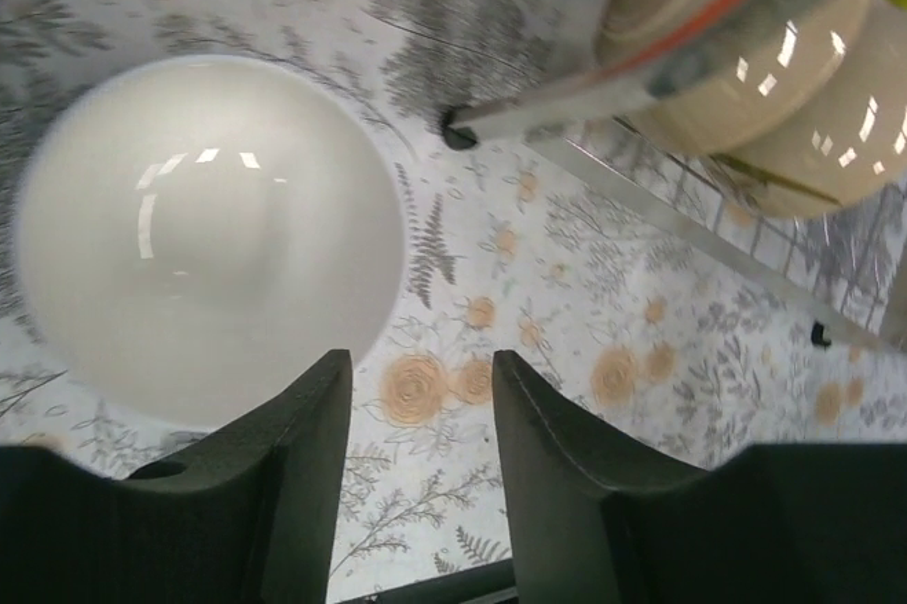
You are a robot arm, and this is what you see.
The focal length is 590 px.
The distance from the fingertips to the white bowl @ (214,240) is 123 mm.
